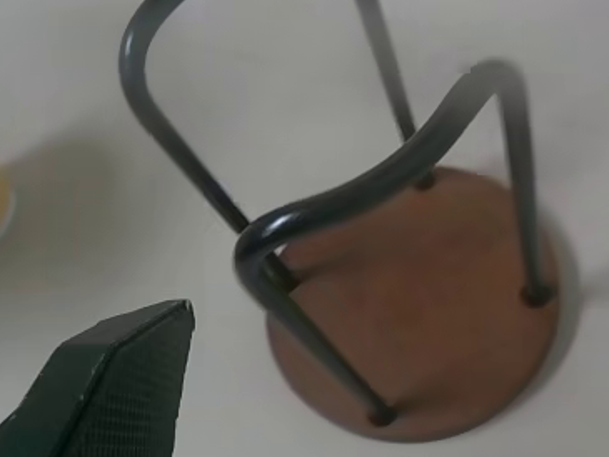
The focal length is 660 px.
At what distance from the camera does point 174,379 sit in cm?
9.2

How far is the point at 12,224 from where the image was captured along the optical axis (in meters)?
0.326

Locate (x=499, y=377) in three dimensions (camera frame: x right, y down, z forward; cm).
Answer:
(6.2, 4.7, 20.1)

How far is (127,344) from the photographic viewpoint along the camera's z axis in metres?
0.078

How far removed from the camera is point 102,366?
72mm

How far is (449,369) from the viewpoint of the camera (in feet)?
0.681

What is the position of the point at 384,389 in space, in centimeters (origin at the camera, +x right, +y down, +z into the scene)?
(2.6, 5.2, 21.0)

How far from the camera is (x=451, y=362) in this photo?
0.684 feet

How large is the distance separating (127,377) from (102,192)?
253mm

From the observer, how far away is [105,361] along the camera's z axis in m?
0.073

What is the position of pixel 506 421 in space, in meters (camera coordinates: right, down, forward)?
(0.062, 0.059, 0.196)

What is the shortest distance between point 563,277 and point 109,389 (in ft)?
0.581

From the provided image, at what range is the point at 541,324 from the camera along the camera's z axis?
0.673ft

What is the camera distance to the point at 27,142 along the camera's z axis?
35.1cm
